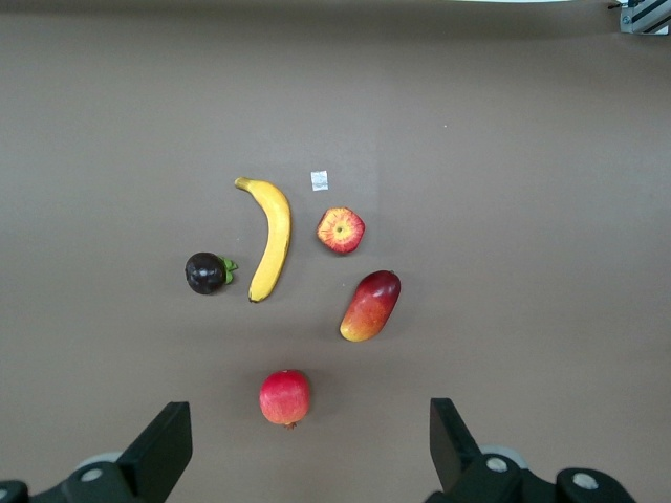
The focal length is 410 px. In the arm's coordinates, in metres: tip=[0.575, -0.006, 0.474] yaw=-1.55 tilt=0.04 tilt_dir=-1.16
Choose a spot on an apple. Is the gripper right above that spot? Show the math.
Apple: pixel (341, 227)
Spot straight below the gripper: (321, 273)
Gap right in the image ≈ 0.031 m
Gap up in the image ≈ 0.072 m
Image right, in the arm's axes = (cos(yaw), sin(yaw)) = (cos(-1.55), sin(-1.55)) = (0.021, -1.000)
Image up, in the arm's axes = (-sin(yaw), cos(yaw)) = (1.000, 0.021)
Move = gap right × image right + gap up × image up = 0.031 × (0.021, -1.000) + 0.072 × (1.000, 0.021) = (0.073, -0.029) m
Goal = tip + move = (0.575, -0.006) + (0.073, -0.029) = (0.648, -0.035) m
Distance to move = √(0.073² + (-0.029)²) = 0.079 m
Lined up (within 0.02 m)? 0.079 ≥ 0.02, so no
